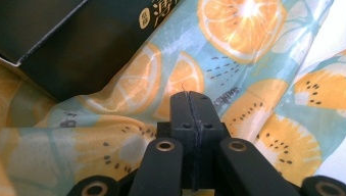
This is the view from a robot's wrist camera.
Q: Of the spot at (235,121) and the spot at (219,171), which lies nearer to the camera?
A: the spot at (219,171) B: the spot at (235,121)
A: A: the spot at (219,171)
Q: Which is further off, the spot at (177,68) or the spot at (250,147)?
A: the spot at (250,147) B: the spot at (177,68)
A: B: the spot at (177,68)
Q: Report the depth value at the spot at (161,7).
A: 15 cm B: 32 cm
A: A: 15 cm
